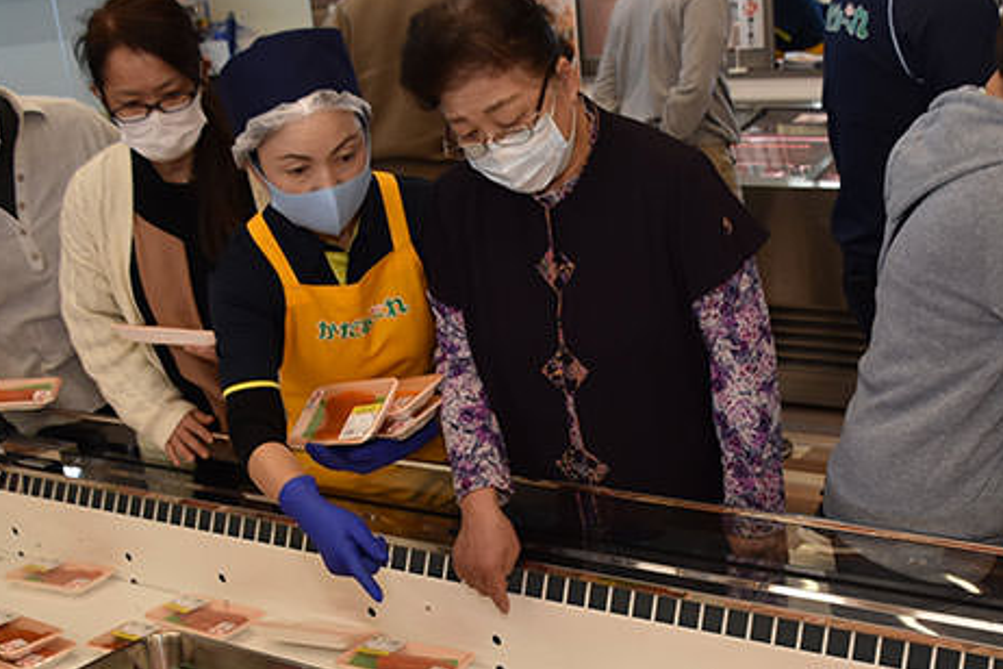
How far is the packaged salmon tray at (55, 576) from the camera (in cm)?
248.6
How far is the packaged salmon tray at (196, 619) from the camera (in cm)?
224.8
